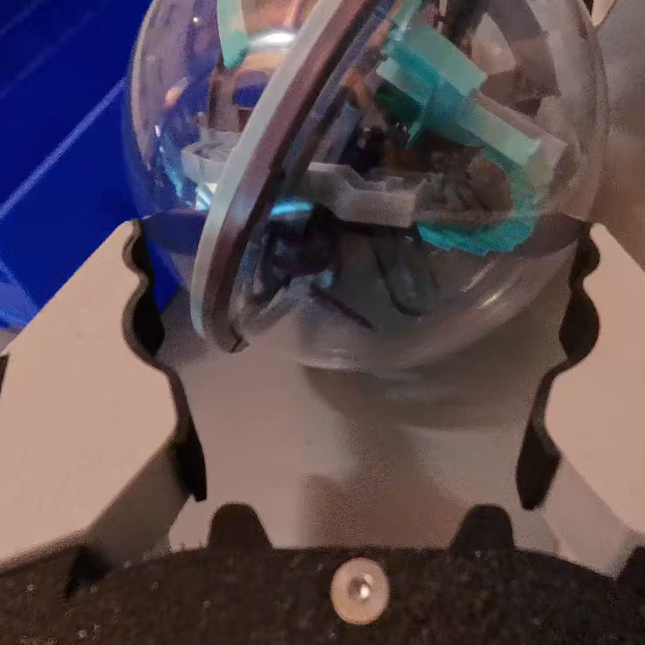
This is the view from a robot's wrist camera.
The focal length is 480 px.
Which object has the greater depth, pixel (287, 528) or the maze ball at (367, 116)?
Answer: Pixel (287, 528)
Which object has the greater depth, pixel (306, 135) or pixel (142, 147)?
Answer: Pixel (142, 147)
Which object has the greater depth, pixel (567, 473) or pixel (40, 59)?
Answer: Pixel (40, 59)
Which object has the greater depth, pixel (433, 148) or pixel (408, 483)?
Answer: Pixel (408, 483)
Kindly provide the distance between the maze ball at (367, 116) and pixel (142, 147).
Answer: About 6.2 cm
